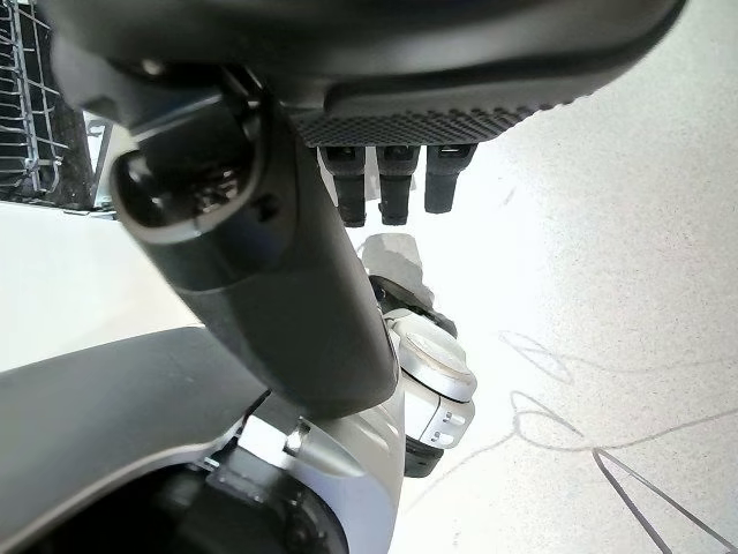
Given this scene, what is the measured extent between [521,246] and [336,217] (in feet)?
2.169

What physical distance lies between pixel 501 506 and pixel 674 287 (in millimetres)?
519

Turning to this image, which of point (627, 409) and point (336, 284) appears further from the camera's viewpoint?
point (627, 409)

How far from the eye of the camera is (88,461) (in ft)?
0.262

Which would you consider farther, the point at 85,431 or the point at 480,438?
the point at 480,438

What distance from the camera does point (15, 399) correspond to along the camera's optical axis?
3.51 inches

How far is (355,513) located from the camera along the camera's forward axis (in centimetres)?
11.8

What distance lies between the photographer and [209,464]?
0.323ft

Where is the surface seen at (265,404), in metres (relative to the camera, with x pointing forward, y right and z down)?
(0.116, -0.034, 0.038)

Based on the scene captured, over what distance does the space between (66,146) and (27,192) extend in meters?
0.078

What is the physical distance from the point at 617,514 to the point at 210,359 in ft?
2.740

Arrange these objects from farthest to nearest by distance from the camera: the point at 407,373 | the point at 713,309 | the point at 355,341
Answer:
the point at 713,309 → the point at 407,373 → the point at 355,341

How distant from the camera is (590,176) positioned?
63.8 cm

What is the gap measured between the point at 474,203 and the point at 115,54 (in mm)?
687

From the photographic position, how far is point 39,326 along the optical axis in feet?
1.266

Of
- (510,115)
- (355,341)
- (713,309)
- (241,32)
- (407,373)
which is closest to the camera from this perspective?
(241,32)

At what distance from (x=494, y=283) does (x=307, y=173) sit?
0.660 metres

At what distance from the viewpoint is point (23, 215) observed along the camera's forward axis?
39.9 cm

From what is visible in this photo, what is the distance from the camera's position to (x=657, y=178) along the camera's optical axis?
62.0 cm

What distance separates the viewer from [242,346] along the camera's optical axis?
74 mm

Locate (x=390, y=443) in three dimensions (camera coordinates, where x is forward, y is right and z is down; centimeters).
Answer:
(14.7, 0.9, 6.5)

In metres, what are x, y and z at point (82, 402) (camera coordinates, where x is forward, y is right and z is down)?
(0.095, -0.078, 0.031)

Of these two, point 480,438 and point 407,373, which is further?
point 480,438
